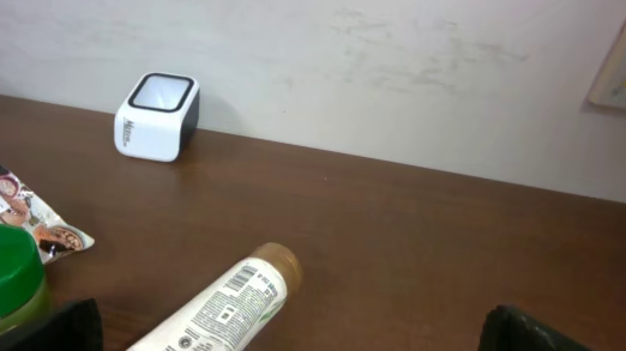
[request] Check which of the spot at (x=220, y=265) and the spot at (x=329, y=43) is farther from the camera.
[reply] I'd go with the spot at (x=329, y=43).
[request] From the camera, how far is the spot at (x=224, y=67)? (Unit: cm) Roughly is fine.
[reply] It's roughly 59 cm from the lens.
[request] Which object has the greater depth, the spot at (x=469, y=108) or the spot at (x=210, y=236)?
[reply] It would be the spot at (x=469, y=108).
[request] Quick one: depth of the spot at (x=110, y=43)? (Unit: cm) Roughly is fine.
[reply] Somewhere near 59 cm.
